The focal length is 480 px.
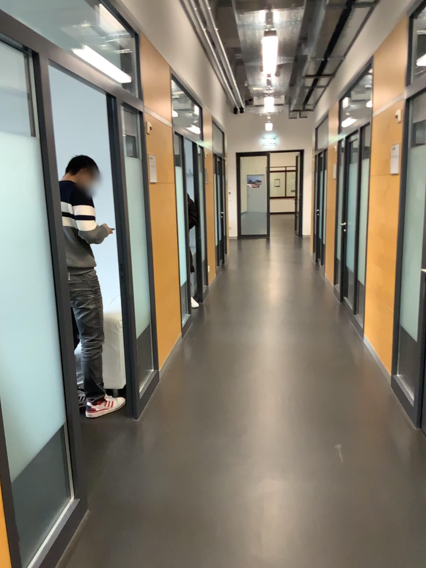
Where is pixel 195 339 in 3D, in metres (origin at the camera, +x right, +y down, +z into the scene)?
(-0.17, 0.56, 4.89)

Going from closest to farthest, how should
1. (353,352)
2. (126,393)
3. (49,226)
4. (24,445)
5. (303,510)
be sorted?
(24,445) < (49,226) < (303,510) < (126,393) < (353,352)

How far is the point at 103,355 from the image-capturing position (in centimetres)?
337

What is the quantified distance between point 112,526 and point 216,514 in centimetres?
48

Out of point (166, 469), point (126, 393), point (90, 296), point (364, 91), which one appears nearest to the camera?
point (166, 469)

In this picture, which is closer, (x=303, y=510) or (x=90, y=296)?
(x=303, y=510)

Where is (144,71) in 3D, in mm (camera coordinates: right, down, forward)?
(-520, -1606, 3586)

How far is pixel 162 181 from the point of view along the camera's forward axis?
12.6 ft

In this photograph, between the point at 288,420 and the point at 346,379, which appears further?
the point at 346,379

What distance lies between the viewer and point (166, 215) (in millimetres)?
3930

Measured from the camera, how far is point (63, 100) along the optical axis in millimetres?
3870

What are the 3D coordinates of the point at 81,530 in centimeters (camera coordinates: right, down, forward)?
(-60, 113, 221)

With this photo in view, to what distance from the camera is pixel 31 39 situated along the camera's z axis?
1.73 metres

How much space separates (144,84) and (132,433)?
8.24 feet

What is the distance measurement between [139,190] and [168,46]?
1.78 m

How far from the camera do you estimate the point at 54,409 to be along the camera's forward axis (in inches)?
80.4

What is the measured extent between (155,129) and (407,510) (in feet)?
9.94

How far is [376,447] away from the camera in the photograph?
2.83 meters

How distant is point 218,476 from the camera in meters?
2.58

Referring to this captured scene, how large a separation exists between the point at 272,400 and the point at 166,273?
133 centimetres

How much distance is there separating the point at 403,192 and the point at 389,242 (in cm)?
38

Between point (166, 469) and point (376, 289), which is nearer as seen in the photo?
point (166, 469)

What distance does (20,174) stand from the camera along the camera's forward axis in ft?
5.70
